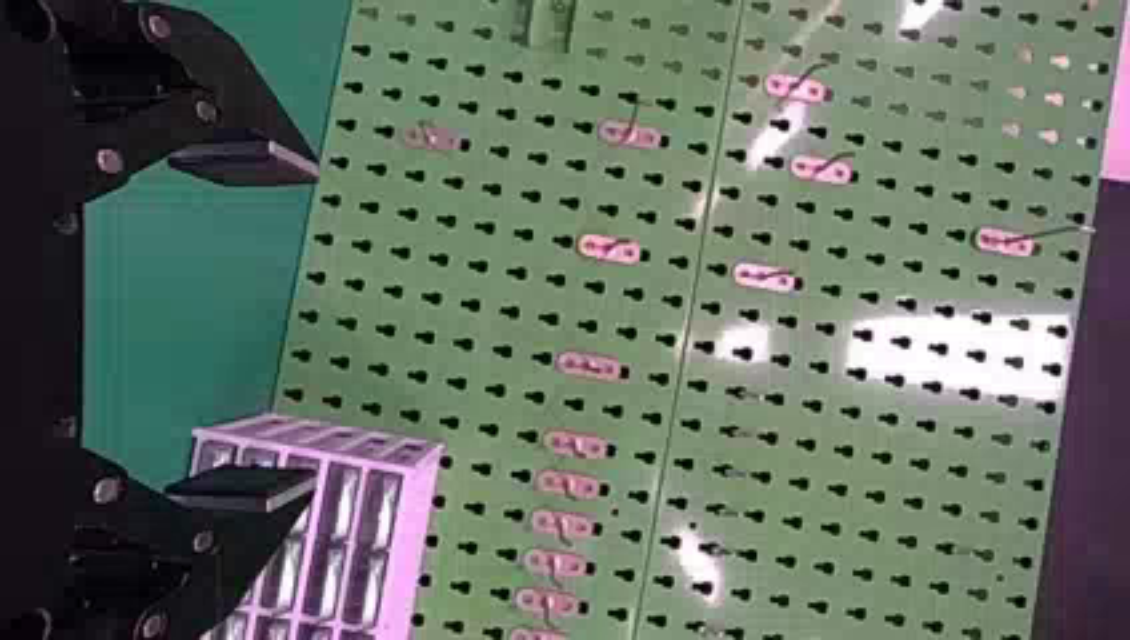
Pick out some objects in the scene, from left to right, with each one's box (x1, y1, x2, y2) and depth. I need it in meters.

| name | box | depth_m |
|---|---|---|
| green perforated pegboard | [277, 0, 1122, 640] | 0.724 |
| pink pegboard hook | [402, 120, 464, 152] | 0.727 |
| pink pegboard hook | [514, 589, 586, 621] | 0.712 |
| pink pegboard hook | [522, 549, 589, 587] | 0.713 |
| pink pegboard hook | [530, 509, 600, 547] | 0.714 |
| pink pegboard hook | [536, 469, 602, 501] | 0.716 |
| pink pegboard hook | [546, 432, 610, 459] | 0.718 |
| pink pegboard hook | [557, 352, 626, 381] | 0.723 |
| pink pegboard hook | [578, 235, 642, 264] | 0.725 |
| pink pegboard hook | [600, 120, 664, 149] | 0.731 |
| pink pegboard hook | [733, 264, 800, 293] | 0.728 |
| pink pegboard hook | [765, 75, 829, 104] | 0.733 |
| pink pegboard hook | [792, 152, 853, 187] | 0.731 |
| pink pegboard hook | [975, 224, 1095, 259] | 0.729 |

